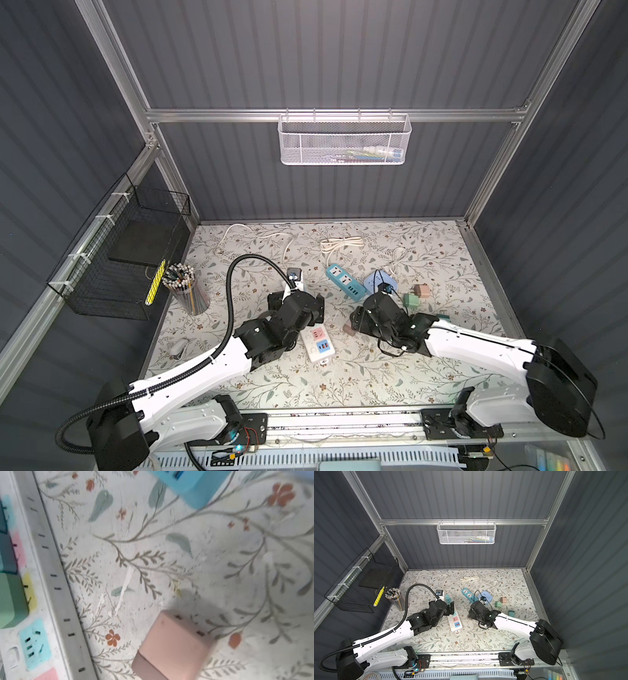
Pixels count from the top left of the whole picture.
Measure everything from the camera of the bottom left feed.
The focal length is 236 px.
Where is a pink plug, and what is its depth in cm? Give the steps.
Location: (171, 657)
Edge pixels: (139, 647), (196, 678)
Apparent span = √((196 − 139)² + (678 − 647)²) = 65 px
Real span ≈ 4.2 cm
Distance from the camera = focal length × real span ÷ apparent span = 236 × 4.2 ÷ 65 = 15.2 cm
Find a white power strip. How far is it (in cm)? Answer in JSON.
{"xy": [60, 590], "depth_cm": 21.9}
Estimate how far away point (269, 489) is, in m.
0.156
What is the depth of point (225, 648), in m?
0.162
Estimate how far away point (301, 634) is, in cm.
14.3
